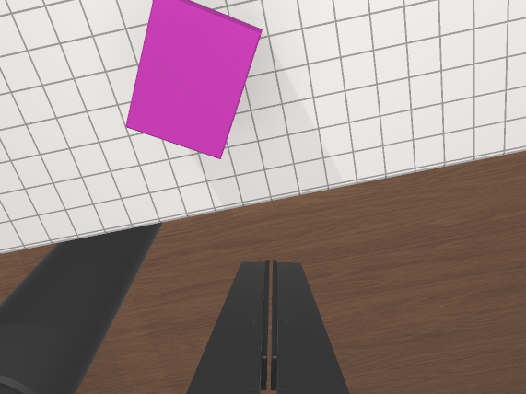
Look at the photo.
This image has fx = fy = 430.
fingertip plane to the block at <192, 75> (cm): 6.3
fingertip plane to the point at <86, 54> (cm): 12.1
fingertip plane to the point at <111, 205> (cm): 12.1
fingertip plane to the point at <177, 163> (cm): 12.2
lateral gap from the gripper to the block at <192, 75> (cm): left: 3.0
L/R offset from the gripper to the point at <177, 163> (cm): left: 5.4
